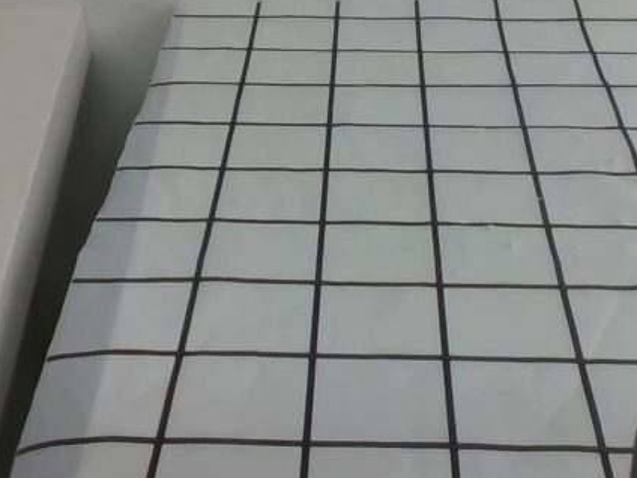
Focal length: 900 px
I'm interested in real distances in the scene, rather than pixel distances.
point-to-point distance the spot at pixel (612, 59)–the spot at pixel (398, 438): 30.7 centimetres.
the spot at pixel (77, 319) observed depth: 36.8 centimetres.
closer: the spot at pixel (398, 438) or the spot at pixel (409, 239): The spot at pixel (398, 438).
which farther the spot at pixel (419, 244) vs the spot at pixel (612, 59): The spot at pixel (612, 59).
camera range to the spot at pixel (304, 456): 31.2 centimetres.
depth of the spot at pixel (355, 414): 32.6 centimetres.
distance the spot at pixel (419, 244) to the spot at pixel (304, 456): 12.5 centimetres.
